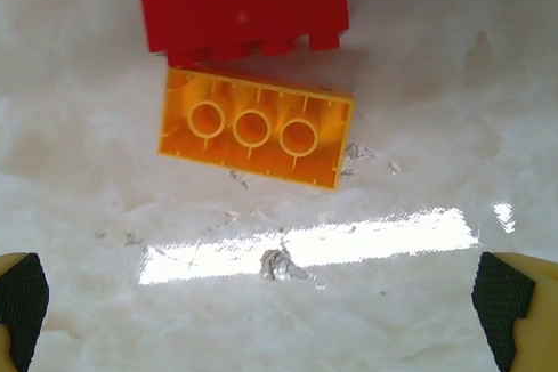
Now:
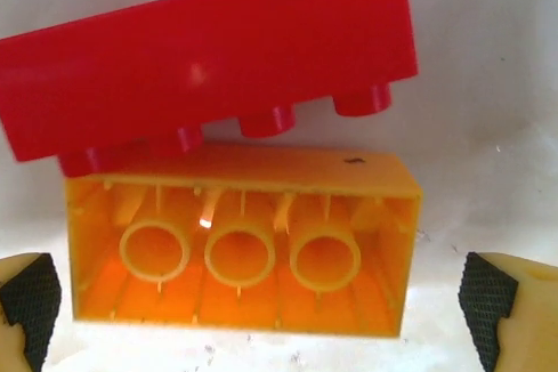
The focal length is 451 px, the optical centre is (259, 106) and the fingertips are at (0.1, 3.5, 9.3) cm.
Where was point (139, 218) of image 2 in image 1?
[202, 99]
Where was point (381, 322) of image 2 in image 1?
[327, 178]
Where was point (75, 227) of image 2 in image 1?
[167, 98]
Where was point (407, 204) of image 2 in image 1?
[346, 108]
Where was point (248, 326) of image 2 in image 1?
[251, 171]
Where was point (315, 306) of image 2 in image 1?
[291, 166]
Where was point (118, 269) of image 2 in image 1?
[185, 128]
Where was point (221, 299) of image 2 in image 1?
[240, 155]
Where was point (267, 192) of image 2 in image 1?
[271, 90]
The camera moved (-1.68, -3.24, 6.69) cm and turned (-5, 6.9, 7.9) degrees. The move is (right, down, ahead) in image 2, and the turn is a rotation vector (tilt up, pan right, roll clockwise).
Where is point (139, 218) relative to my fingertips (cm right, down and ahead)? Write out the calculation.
Same point in image 1: (202, 99)
Lens distortion: small
Without the rotation = (202, 99) rotated by (5, -6.9, -7.9) degrees = (142, 71)
Shift in y = 71 - 218 = -147 px
Pixels from centre = 71 - 106 = -35 px
Depth = (focal length * move down - pixels from centre * move ahead) / shift = (451 * (-3.24) - (-35) * 6.69) / (-147) = (-1461.24 - (-234.15)) / (-147) = -1227.09 / (-147) = 8.3 cm
Right of the camera = (x - centre x) * depth / focal length = (139 - 259) * 8.3 / 451 = -2.2 cm
Down from the camera = (y - centre y) * depth / focal length = (218 - 106) * 8.3 / 451 = 2.1 cm
From the fingertips = (right, down, depth) - fingertips = (-2.2, 2.1, 8.3) - (0.1, 3.5, 9.3) = (-2.3, -1.4, -1.0) cm
Between the fingers? maybe
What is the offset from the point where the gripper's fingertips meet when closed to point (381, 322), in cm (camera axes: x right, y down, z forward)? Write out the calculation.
Same point in image 1: (327, 178)
Lens distortion: small
Without the rotation = (327, 178) rotated by (5, -6.9, -7.9) degrees = (278, 131)
Shift in y = 131 - 322 = -191 px
Pixels from centre = 131 - 106 = 25 px
Depth = (focal length * move down - pixels from centre * move ahead) / shift = (451 * (-3.24) - 25 * 6.69) / (-191) = (-1461.24 - 167.25) / (-191) = -1628.49 / (-191) = 8.5 cm
Right of the camera = (x - centre x) * depth / focal length = (381 - 259) * 8.5 / 451 = 2.3 cm
Down from the camera = (y - centre y) * depth / focal length = (322 - 106) * 8.5 / 451 = 4.1 cm
From the fingertips = (right, down, depth) - fingertips = (2.3, 4.1, 8.5) - (0.1, 3.5, 9.3) = (2.2, 0.6, -0.8) cm
Between the fingers? maybe
